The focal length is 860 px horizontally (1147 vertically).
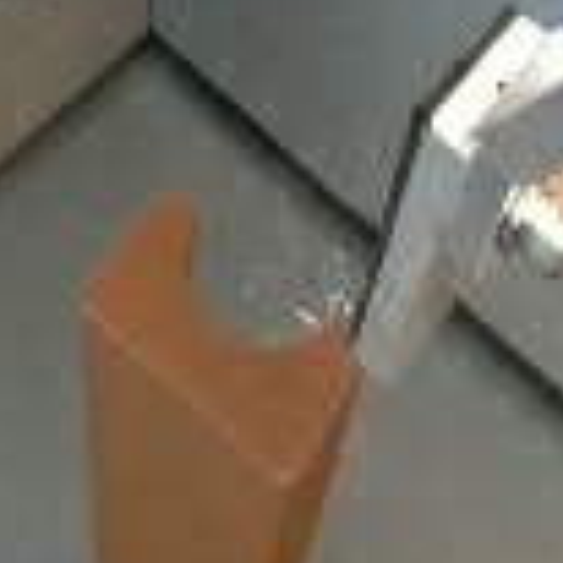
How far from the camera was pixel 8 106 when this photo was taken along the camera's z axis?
35.7 cm

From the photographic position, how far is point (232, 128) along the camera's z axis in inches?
15.48

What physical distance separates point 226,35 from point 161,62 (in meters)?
0.04

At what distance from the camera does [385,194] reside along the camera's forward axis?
1.181 feet

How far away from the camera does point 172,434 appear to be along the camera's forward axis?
17.3 centimetres

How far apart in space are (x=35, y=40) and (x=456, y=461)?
216 millimetres

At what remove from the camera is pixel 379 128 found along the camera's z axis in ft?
1.18

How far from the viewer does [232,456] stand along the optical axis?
163mm

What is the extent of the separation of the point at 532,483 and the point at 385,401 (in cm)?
5.6

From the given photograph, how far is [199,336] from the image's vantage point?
0.557ft

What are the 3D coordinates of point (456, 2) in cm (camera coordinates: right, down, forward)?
(6.4, -7.8, 33.5)

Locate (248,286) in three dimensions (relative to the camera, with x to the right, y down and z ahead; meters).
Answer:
(-0.014, 0.002, 0.353)

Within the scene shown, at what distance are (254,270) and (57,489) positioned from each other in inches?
4.24

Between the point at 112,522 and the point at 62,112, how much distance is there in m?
0.21

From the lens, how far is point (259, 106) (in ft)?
1.26

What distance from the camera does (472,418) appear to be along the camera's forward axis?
34.0 centimetres

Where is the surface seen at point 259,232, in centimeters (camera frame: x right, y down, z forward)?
(-1.0, -1.6, 36.7)
